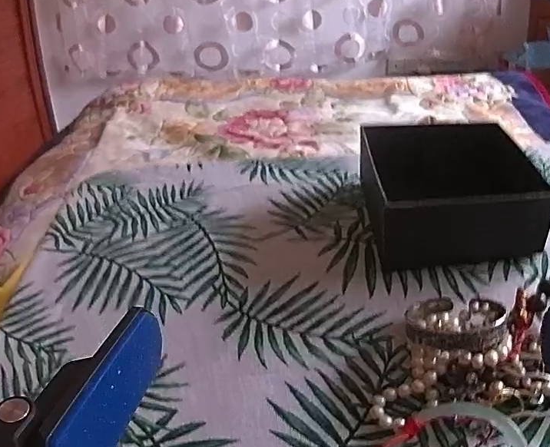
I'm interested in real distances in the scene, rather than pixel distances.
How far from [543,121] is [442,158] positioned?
3.280 feet

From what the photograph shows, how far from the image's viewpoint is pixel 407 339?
11.23 inches

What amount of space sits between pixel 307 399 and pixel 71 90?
7.462 ft

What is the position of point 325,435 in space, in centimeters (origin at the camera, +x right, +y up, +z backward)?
(2.4, -11.7, -24.1)

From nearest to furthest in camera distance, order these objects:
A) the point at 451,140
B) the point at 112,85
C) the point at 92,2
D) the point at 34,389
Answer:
the point at 34,389 < the point at 451,140 < the point at 92,2 < the point at 112,85

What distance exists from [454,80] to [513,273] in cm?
130.4

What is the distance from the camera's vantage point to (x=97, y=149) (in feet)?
3.564

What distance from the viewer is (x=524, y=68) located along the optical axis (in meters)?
1.679

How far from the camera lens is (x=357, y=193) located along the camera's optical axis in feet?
1.413

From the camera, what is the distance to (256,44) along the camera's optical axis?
81.30 inches

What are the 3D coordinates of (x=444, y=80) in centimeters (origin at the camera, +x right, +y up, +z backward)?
(55.7, 47.4, -144.7)

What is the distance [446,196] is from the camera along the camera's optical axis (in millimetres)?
411

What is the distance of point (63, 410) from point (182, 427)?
193 mm

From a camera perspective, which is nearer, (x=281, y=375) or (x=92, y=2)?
(x=281, y=375)

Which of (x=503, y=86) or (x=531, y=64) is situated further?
(x=531, y=64)

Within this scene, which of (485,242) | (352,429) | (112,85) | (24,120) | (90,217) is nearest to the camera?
(352,429)

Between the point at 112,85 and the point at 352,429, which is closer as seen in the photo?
the point at 352,429

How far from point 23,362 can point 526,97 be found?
1482 mm

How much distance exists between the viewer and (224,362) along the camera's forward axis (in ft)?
0.946

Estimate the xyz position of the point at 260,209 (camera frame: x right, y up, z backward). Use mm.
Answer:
(-13, 13, -423)

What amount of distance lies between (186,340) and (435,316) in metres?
0.160

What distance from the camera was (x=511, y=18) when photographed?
1954 millimetres

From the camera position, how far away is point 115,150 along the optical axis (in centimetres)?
108.5
